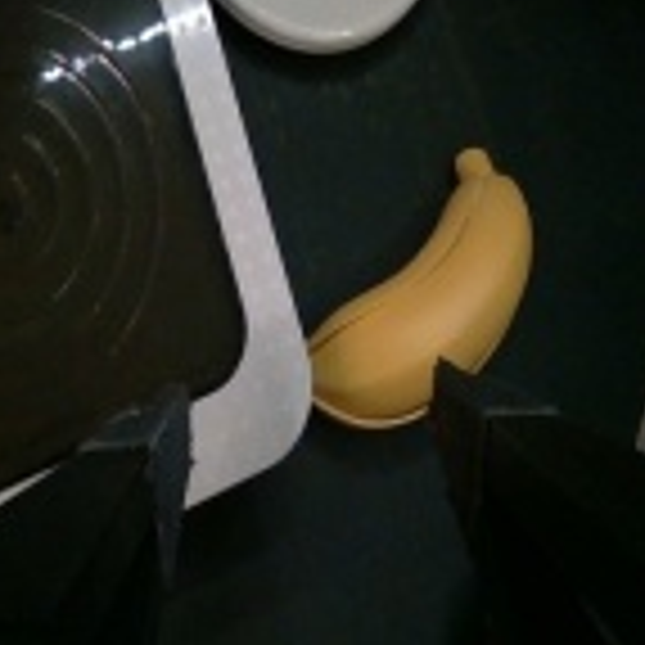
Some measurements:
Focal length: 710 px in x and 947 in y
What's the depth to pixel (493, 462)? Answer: 11.8 cm
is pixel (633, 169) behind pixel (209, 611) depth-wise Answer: yes
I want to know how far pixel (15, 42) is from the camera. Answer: 19.8 cm
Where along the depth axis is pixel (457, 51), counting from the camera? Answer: 28.7 cm
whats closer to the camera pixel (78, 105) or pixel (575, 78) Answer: pixel (78, 105)
